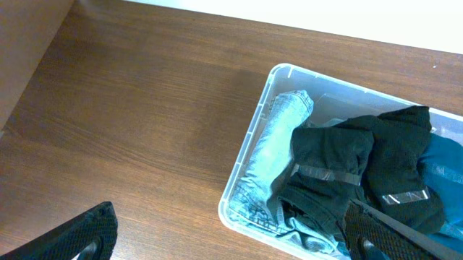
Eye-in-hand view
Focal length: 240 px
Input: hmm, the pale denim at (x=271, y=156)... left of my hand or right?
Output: For the pale denim at (x=271, y=156), it's right.
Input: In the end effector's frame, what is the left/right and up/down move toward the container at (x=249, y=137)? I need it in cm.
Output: In the end effector's frame, pointing the fingers straight at the container at (x=249, y=137) calls for a shift of 2.5 cm to the right and 9.6 cm down.
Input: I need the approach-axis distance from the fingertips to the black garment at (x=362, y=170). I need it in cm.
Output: 18.9 cm from the fingertips.
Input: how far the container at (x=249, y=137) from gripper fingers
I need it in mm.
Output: About 267 mm.
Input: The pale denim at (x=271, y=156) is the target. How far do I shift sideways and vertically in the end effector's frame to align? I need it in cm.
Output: In the gripper's own frame, pointing the fingers straight at the pale denim at (x=271, y=156) calls for a shift of 6.0 cm to the right and 12.3 cm down.
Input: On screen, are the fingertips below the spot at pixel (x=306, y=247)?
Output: No.
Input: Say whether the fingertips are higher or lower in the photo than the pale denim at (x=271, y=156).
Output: In the photo, the fingertips appear lower than the pale denim at (x=271, y=156).
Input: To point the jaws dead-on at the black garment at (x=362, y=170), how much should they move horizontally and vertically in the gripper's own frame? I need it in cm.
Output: Move the gripper 17.6 cm to the right and 11.4 cm down.
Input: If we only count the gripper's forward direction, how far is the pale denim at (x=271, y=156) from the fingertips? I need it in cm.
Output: About 23.8 cm, forward only.
